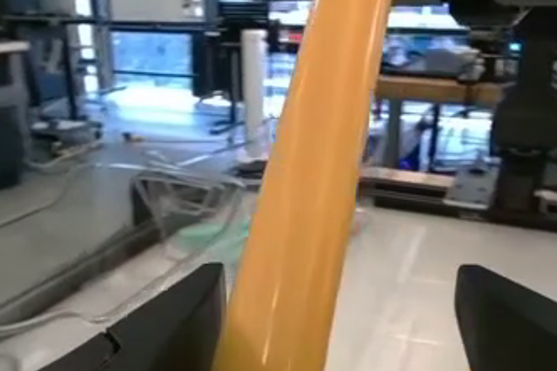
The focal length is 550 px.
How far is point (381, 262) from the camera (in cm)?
55.8
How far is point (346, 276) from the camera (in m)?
0.529
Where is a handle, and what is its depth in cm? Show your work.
Pixel: (297, 207)
Endpoints: (262, 181), (355, 198)
Size in the image = √((355 - 262)² + (198 - 181)²) = 95 px
True size ≈ 1.5 cm
Distance = focal length · true size / size in the image = 550 · 1.5 / 95 = 8.7 cm
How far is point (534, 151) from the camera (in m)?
0.624
